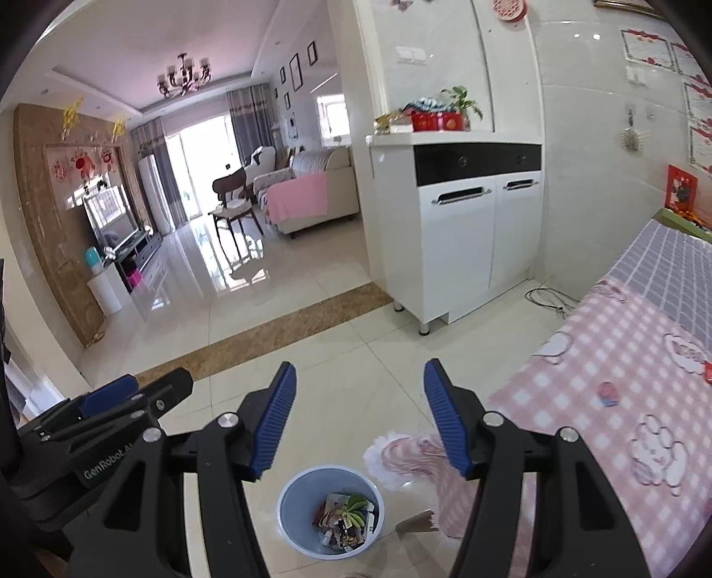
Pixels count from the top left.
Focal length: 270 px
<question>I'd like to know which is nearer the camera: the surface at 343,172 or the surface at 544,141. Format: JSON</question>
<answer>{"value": "surface at 544,141"}</answer>
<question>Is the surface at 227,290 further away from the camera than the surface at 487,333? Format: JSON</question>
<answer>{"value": true}</answer>
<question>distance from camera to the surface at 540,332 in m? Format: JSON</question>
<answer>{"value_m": 1.11}</answer>
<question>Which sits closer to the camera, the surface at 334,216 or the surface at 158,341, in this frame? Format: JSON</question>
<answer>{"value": "surface at 158,341"}</answer>
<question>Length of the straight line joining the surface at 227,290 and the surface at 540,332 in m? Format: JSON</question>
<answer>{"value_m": 2.05}</answer>
